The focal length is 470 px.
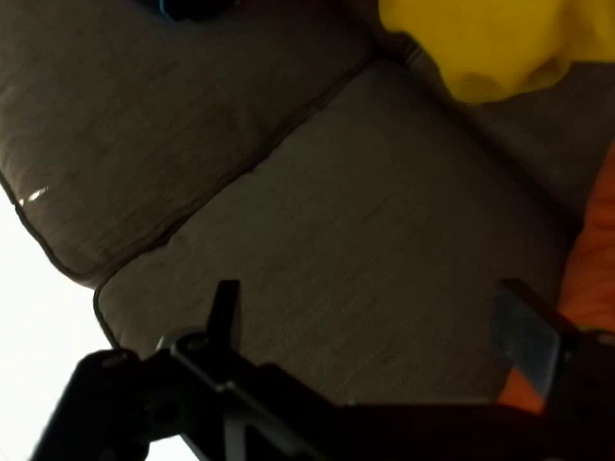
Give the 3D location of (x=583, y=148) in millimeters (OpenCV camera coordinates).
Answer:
(287, -85, 507)

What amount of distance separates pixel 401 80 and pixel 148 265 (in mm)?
366

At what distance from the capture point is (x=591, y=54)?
344 millimetres

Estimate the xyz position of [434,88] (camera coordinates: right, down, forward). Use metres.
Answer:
(0.149, -0.168, 0.565)

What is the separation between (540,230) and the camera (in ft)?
1.71

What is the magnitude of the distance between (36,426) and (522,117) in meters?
0.83

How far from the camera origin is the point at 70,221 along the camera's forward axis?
50.2cm

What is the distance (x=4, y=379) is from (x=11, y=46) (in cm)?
54.2

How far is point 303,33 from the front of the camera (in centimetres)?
56.5

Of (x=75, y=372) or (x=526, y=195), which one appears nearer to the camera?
(x=75, y=372)

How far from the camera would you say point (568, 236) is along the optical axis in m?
0.53

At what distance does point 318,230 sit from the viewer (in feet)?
1.64

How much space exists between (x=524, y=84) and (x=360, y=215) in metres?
0.19

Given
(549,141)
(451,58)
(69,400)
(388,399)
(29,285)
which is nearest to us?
(69,400)

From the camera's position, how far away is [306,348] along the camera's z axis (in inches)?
18.57

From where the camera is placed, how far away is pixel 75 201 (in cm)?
49.9

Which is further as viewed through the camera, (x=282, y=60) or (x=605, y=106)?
(x=282, y=60)

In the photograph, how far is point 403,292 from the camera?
48.3 centimetres

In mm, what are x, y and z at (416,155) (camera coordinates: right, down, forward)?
(121, -84, 532)

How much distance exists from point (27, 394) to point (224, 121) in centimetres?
58.3

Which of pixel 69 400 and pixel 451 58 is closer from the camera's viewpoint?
pixel 69 400

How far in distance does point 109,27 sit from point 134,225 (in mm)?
218

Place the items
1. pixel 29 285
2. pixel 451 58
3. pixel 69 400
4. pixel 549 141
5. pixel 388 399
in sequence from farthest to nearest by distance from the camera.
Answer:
1. pixel 29 285
2. pixel 549 141
3. pixel 388 399
4. pixel 451 58
5. pixel 69 400
